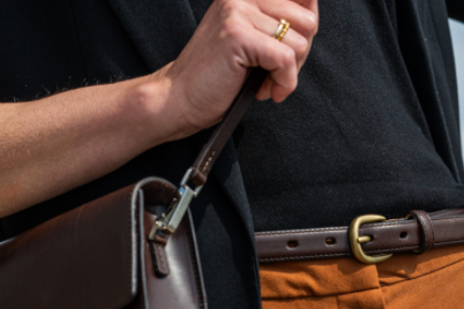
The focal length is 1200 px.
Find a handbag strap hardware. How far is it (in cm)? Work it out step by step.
Position in the image: (176, 209)
Edge pixels: (152, 240), (193, 168)
Apparent size = √((193 - 152)² + (240 - 168)²) = 83 px
Physical size ≈ 6.2 cm
Distance from the camera = focal length · physical size / apparent size = 1200 · 6.2 / 83 = 89.6 cm
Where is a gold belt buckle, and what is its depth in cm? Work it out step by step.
Position in the image: (365, 239)
Edge pixels: (361, 215), (368, 263)
Apparent size = √((368 - 361)² + (263 - 215)²) = 49 px
Physical size ≈ 4.0 cm
Distance from the camera = focal length · physical size / apparent size = 1200 · 4.0 / 49 = 98.0 cm
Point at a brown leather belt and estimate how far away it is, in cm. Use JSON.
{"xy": [376, 236], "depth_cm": 99.8}
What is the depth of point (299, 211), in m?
1.003
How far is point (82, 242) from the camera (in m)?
0.909
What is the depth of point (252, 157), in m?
1.014
